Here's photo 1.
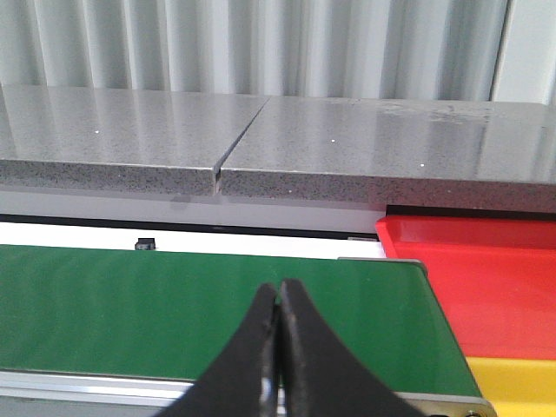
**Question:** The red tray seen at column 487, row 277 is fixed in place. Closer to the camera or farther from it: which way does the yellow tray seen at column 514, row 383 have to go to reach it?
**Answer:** Farther

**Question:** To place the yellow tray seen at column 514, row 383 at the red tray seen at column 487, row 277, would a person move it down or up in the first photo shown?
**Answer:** Up

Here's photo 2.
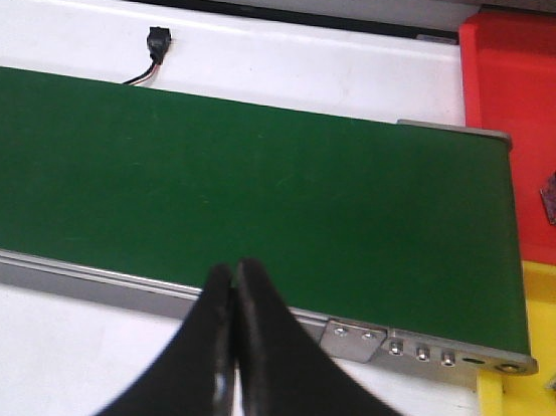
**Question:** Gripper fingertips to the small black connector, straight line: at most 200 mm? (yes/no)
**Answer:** No

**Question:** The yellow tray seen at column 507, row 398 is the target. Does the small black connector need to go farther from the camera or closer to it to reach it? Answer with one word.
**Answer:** Closer

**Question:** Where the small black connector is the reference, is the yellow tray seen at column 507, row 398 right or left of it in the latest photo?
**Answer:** Right

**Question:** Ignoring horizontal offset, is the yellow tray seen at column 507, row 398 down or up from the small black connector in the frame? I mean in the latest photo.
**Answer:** Down

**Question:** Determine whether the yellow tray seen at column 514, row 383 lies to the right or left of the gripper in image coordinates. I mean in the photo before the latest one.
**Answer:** Right

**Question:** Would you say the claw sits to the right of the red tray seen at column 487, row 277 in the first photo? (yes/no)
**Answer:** No

